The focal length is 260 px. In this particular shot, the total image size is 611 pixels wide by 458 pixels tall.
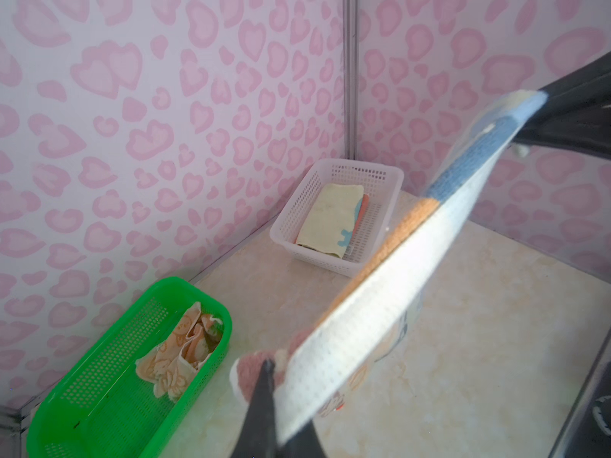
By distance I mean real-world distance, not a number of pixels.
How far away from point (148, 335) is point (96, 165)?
15.30 inches

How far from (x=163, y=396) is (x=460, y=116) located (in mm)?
920

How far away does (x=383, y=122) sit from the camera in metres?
0.83

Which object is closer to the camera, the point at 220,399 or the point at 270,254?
the point at 220,399

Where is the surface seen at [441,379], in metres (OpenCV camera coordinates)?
(0.248, 0.260, 0.509)

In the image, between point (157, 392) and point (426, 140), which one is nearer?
point (157, 392)

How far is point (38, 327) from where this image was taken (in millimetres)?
502

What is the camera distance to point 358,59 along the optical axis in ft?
2.56

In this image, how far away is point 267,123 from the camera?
698 mm

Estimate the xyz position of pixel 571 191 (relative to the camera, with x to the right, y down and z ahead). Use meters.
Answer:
(0.559, -0.074, 0.616)

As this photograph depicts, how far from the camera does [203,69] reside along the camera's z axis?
53.3cm

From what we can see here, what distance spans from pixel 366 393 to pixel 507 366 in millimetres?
258

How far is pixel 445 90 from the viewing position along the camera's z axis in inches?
26.39

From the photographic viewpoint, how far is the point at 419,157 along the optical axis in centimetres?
81.6

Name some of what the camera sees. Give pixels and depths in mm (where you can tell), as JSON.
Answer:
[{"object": "white basket", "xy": [300, 207], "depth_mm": 756}, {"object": "coral towel", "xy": [364, 208], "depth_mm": 788}, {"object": "pale yellow-green towel", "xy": [331, 214], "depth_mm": 761}, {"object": "orange cartoon towel", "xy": [180, 352]}, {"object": "green basket", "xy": [105, 380], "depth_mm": 528}]

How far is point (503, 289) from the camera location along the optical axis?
608mm

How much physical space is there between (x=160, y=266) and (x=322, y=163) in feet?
1.82

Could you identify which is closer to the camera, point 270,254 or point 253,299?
point 253,299
